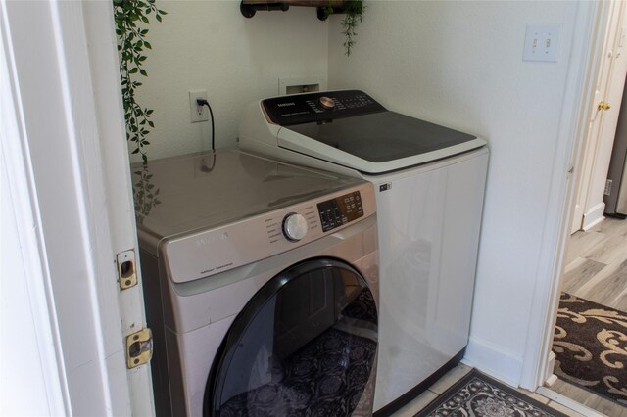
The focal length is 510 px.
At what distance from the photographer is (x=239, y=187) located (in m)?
1.28

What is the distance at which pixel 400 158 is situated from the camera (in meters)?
1.44

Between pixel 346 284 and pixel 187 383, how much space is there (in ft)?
1.43

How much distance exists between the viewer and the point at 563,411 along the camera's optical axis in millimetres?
1719

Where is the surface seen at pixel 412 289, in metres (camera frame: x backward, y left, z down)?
(-1.58, -0.31, 0.25)

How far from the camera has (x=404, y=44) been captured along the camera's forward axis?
6.15 feet

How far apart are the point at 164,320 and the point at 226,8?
116cm

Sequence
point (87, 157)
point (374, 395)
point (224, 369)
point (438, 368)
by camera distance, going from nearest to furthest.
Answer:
point (87, 157)
point (224, 369)
point (374, 395)
point (438, 368)

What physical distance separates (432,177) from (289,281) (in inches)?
25.0

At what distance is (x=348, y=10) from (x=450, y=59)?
46cm

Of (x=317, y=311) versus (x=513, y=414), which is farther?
(x=513, y=414)

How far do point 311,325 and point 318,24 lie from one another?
1.35 m

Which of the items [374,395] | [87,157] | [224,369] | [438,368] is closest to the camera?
[87,157]

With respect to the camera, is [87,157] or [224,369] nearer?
[87,157]

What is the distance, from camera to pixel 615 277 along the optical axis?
8.89ft

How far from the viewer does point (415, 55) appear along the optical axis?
6.09 ft

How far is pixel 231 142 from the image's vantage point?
73.2 inches

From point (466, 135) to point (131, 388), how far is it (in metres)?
1.38

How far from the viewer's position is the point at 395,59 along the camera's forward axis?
192cm

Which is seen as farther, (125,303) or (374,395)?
(374,395)

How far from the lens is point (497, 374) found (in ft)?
6.20

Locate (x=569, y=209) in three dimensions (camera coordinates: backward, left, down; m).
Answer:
(-1.64, -0.82, 0.00)

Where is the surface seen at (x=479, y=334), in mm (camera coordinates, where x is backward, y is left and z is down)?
(-1928, -627, 475)
